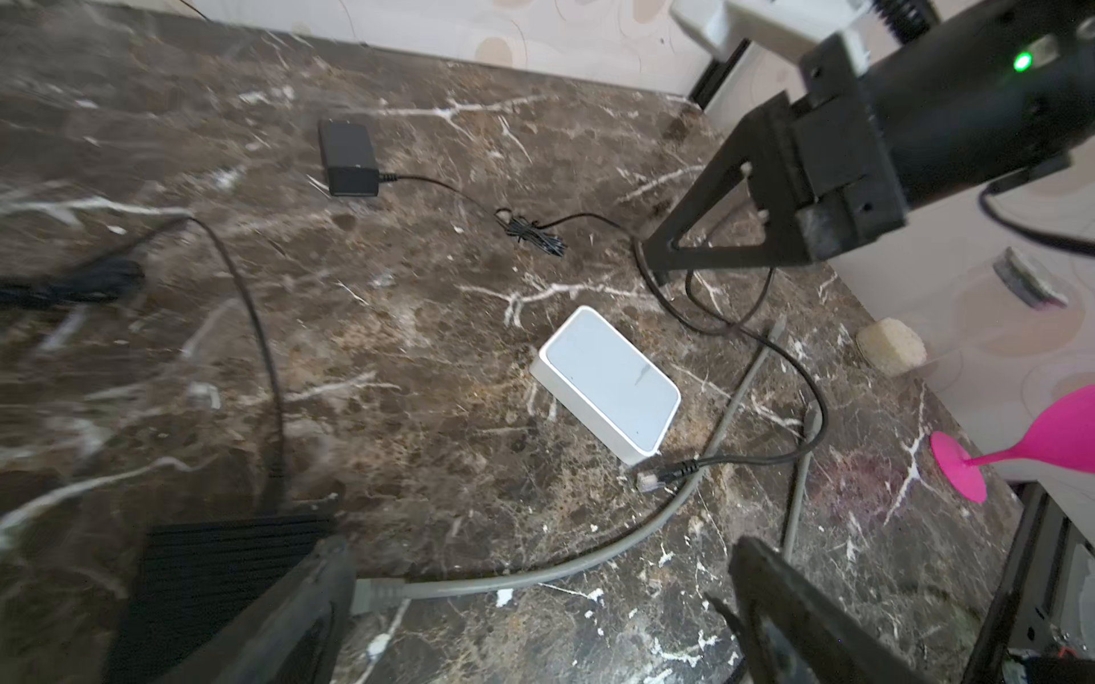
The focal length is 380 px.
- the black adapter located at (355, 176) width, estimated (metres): 0.04
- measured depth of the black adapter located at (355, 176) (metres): 0.30
